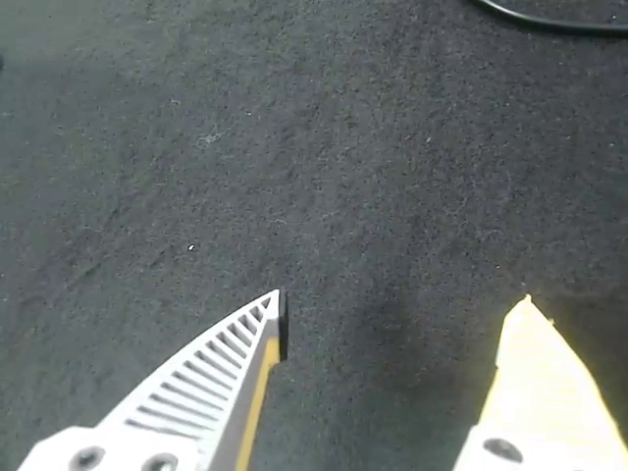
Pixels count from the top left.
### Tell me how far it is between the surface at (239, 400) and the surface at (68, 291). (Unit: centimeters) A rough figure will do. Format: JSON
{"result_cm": 13}

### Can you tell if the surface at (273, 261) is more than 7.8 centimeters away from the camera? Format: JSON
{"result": true}

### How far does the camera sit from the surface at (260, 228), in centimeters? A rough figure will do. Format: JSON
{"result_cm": 18}

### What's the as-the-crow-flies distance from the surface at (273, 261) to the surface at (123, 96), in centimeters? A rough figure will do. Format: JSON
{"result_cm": 12}

